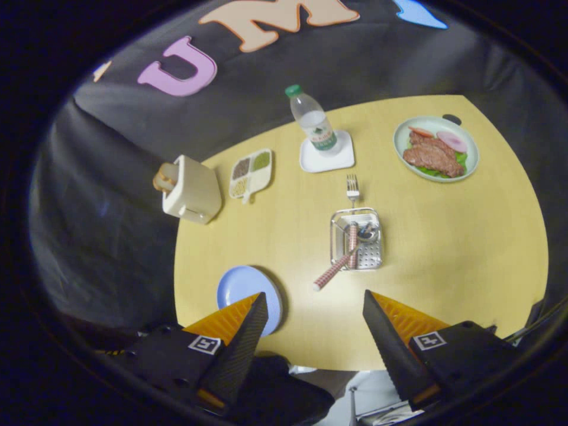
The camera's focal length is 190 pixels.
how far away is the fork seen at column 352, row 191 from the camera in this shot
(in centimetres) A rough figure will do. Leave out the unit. 32
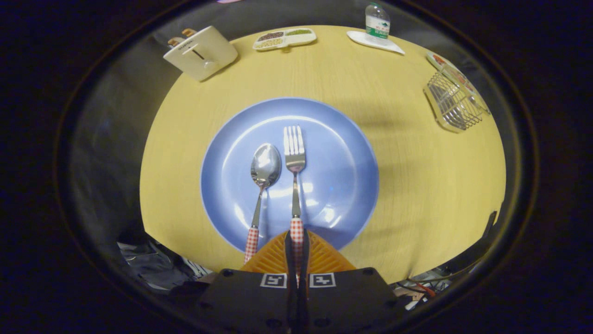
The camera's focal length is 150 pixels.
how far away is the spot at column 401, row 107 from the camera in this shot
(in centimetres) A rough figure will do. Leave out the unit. 18
